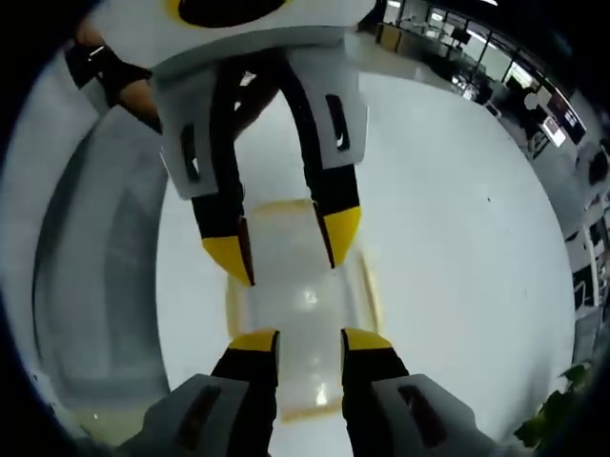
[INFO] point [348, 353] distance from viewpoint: 76 mm
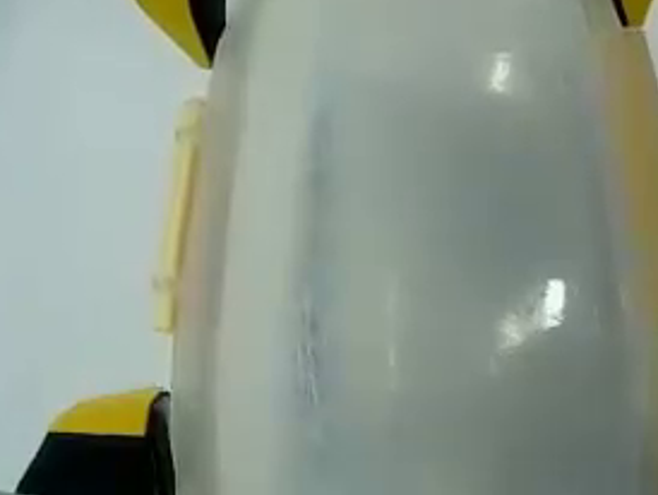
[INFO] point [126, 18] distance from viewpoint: 296 mm
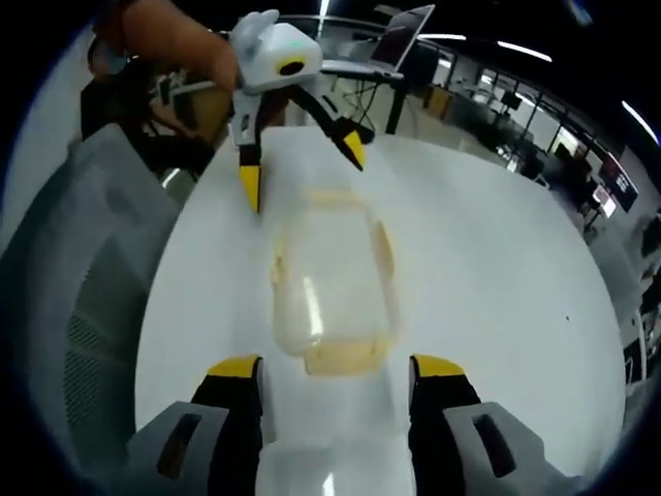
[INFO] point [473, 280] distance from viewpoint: 223 mm
